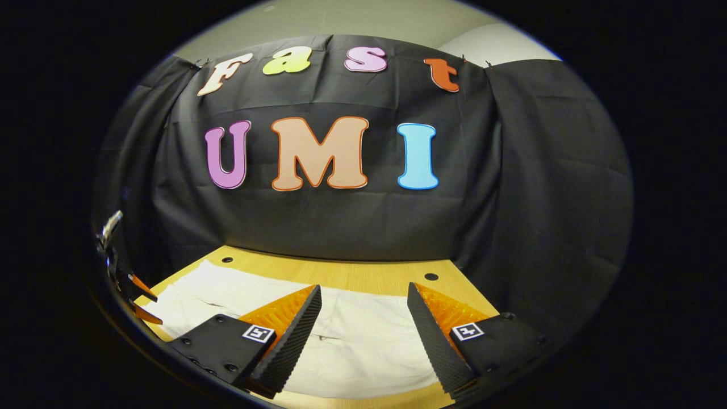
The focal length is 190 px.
Input: Which one is more in the foreground, point (462, 132) or point (232, 124)?
Output: Point (232, 124)
Input: Which one is more in the foreground, point (370, 116) or point (314, 251)?
Output: Point (370, 116)
Input: What's the depth of point (341, 145) in this frame? I need it in cm.
Output: 62.9 cm
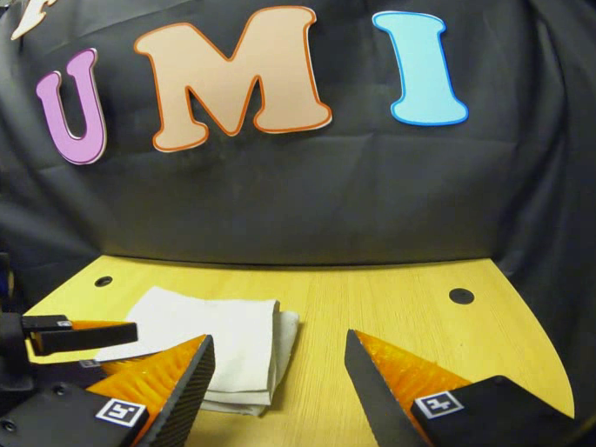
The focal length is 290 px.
Input: Which one is more in the foreground, point (178, 366) or point (93, 43)?
Output: Point (178, 366)
Input: Which one is more in the foreground, point (277, 198) or point (382, 104)?
Output: Point (382, 104)
Input: What's the depth of point (448, 361) in this frame? I need it in cm.
Output: 33.5 cm
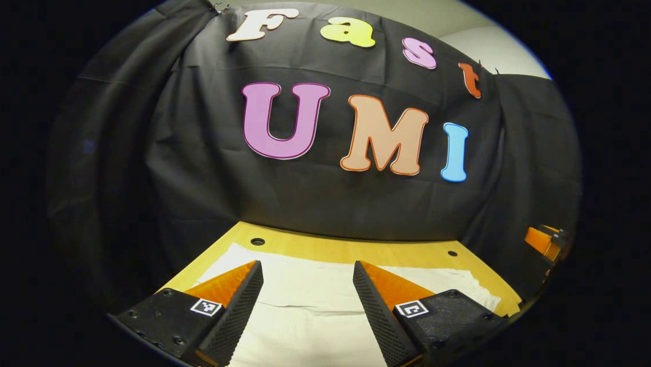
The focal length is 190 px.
Input: Which one is more in the foreground, point (349, 308) or point (411, 178)?
Output: Point (349, 308)
Input: What's the depth of point (262, 117) in this frame? I need it in cm.
Output: 54.9 cm
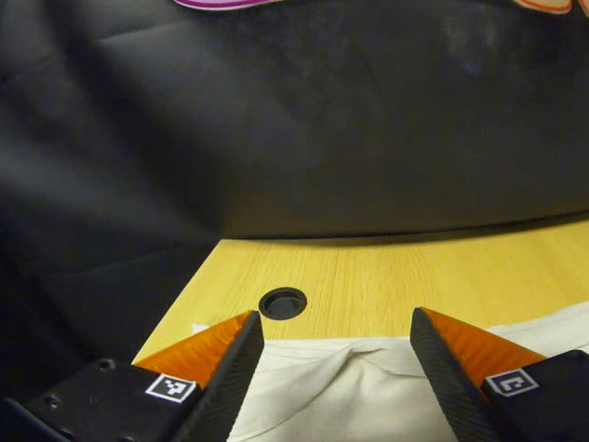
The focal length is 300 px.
Input: Which one is more in the foreground, point (149, 212) or point (242, 287)?
Output: Point (242, 287)
Input: What's the depth of point (363, 93) in this frame? I need it in cm.
Output: 27.5 cm
